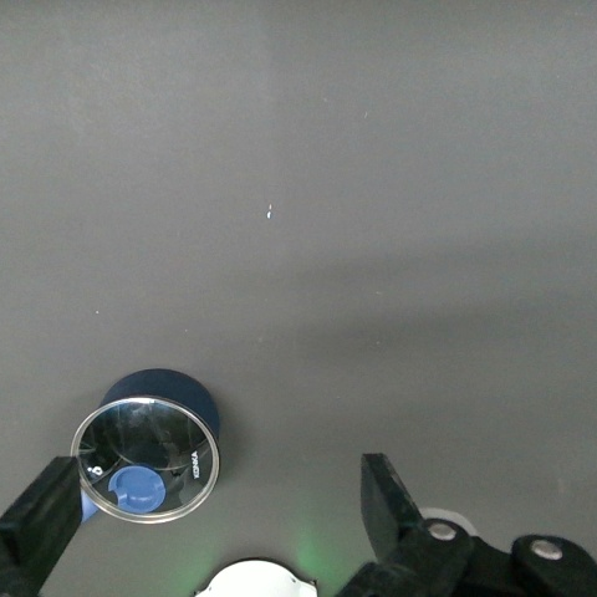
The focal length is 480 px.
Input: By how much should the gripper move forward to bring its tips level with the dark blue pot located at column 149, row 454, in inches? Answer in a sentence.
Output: Depth-wise, along the approach, the dark blue pot located at column 149, row 454 lies in front of the fingers by 14 inches.
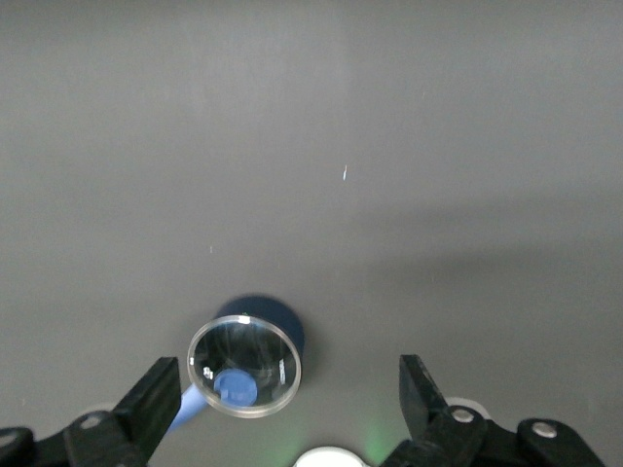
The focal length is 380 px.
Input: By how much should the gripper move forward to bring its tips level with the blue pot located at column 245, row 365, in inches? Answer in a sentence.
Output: Depth-wise, along the approach, the blue pot located at column 245, row 365 lies in front of the fingers by 15 inches.
